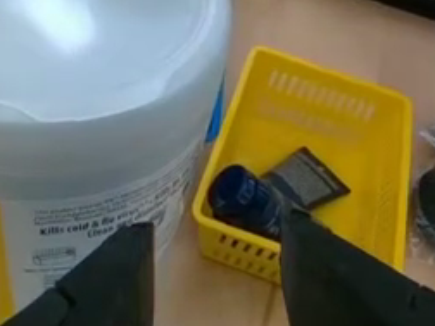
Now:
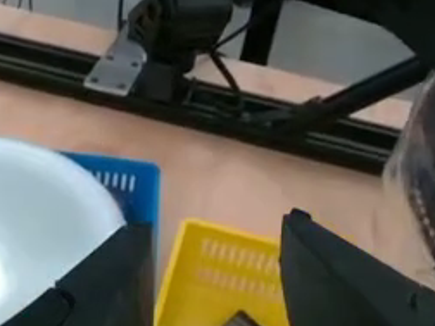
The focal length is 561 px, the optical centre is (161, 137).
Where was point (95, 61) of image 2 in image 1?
out of view
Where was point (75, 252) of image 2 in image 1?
[173, 6]
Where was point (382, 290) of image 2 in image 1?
on the gripper
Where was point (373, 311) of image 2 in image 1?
on the gripper
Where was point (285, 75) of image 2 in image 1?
out of view
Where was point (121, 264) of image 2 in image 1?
on the gripper
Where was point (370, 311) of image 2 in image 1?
on the gripper
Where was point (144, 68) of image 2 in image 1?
out of view
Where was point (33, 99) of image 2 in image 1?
out of view
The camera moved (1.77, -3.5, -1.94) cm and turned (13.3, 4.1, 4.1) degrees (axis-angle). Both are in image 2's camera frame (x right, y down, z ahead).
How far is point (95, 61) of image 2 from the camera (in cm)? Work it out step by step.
Match in image 1: out of view, so can't triangulate
Depth: about 65.6 cm
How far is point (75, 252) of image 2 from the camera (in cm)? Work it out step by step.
Match in image 1: (173, 6)
Lens distortion: small
With the camera's turn undone = (173, 6) rotated by (-13.3, -4.1, -4.1) degrees = (128, 139)
Disparity in y = 139 - 252 = -113 px
Pixels from centre = 139 - 137 = 2 px
Depth = (focal length * move down - pixels from centre * move ahead) / disparity = (561 * (-3.5) - 2 * (-1.94)) / (-113) = (-1963.5 - (-3.88)) / (-113) = -1959.62 / (-113) = 17.3 cm
